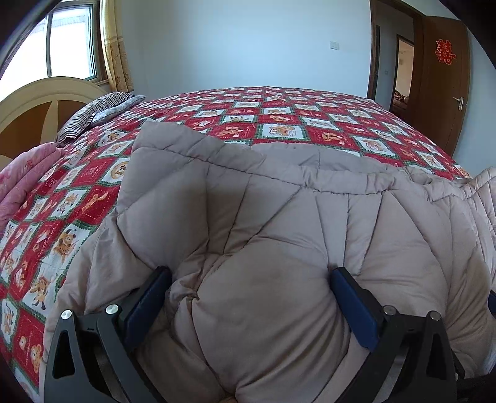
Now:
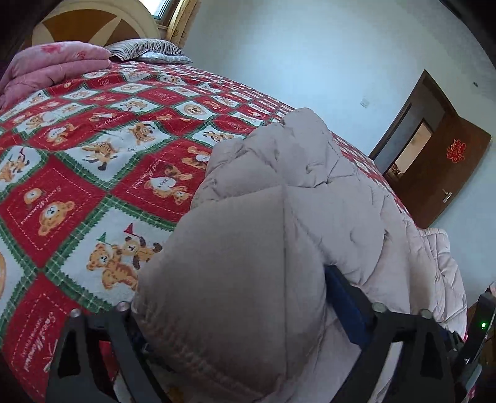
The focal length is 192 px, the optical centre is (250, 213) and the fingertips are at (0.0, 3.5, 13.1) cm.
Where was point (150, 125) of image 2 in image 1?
[71, 229]
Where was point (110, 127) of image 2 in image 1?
[47, 250]
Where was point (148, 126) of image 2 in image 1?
[70, 232]
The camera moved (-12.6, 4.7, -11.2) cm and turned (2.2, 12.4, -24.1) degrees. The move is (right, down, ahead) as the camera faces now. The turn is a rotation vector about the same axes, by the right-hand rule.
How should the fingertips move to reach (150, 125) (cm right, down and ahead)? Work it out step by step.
Match in image 1: (71, 229)
Lens distortion: too large to triangulate
Depth by eye ~ 23.6 cm
Right of the camera ~ -15.0 cm
Down from the camera ~ -13.3 cm
From the fingertips = (right, down, depth) - fingertips = (-15.0, -13.3, 23.6) - (0.0, 3.5, 13.1) = (-15.0, -16.8, 10.5) cm
Would closing now pinch that exact spot? no
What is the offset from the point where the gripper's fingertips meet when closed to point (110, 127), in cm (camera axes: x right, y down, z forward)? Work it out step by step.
Match in image 1: (47, 250)
Lens distortion: too large to triangulate
Depth by eye ~ 19.2 cm
Right of the camera ~ -19.3 cm
Down from the camera ~ -12.0 cm
From the fingertips = (right, down, depth) - fingertips = (-19.3, -12.0, 19.2) - (0.0, 3.5, 13.1) = (-19.3, -15.5, 6.1) cm
Would closing now pinch that exact spot? no
